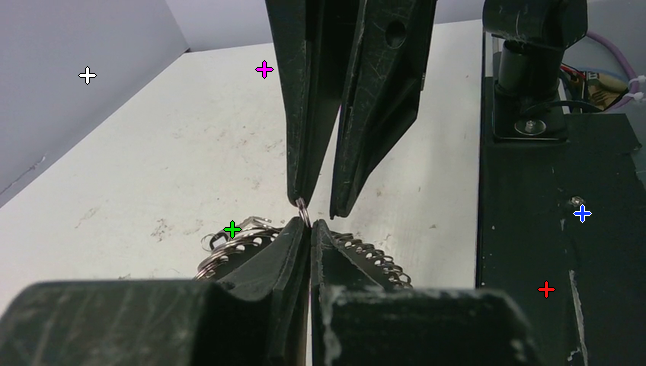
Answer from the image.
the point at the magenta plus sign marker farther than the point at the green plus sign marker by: 11 in
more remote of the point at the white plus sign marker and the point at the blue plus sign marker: the point at the white plus sign marker
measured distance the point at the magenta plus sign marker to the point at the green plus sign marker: 16 in
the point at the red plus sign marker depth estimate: 10 in
